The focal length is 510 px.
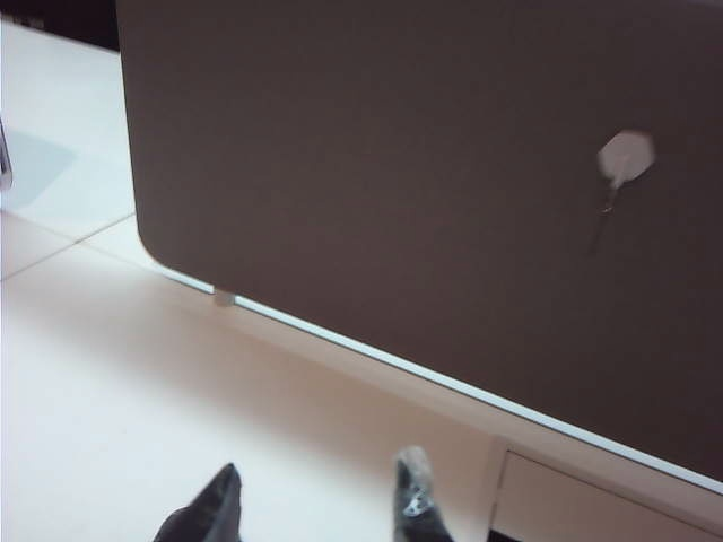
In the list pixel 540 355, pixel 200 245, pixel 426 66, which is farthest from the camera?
pixel 200 245

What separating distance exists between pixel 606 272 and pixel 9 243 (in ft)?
1.97

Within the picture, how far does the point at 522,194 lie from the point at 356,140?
12.9cm

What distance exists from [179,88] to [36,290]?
25.6cm

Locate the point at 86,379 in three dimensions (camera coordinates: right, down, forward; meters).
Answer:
(-0.234, 0.092, 0.429)

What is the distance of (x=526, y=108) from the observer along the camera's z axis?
0.34 metres

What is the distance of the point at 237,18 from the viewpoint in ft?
1.24

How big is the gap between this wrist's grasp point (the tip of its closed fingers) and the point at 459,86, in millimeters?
304

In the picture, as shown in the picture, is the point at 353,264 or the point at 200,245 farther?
the point at 200,245

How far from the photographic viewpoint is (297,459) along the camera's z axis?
15.68 inches

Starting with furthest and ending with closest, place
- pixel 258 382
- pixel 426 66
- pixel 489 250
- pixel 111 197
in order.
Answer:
pixel 111 197 > pixel 258 382 > pixel 489 250 > pixel 426 66

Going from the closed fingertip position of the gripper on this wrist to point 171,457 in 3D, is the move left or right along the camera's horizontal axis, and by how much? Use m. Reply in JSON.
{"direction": "left", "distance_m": 0.137}

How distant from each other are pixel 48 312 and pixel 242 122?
0.27m

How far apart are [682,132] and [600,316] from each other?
14.2 cm

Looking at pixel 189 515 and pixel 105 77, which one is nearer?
pixel 189 515

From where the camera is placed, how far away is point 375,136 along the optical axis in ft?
1.26

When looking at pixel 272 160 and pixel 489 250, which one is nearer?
pixel 489 250

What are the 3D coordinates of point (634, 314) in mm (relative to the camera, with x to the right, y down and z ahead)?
(194, 33, 376)

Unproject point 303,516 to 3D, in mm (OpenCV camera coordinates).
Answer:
(-45, 173, 360)

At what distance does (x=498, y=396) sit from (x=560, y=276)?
0.511 feet

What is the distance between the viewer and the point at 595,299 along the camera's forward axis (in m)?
0.38

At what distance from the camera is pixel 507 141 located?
350 mm

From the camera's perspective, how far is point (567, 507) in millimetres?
399

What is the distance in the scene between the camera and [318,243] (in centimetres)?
45.1

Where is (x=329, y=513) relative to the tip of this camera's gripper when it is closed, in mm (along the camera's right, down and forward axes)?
(-18, 135, 269)

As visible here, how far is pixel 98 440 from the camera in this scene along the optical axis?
1.260 ft

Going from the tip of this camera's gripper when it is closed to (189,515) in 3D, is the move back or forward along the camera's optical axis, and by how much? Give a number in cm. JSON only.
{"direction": "back", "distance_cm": 1.7}
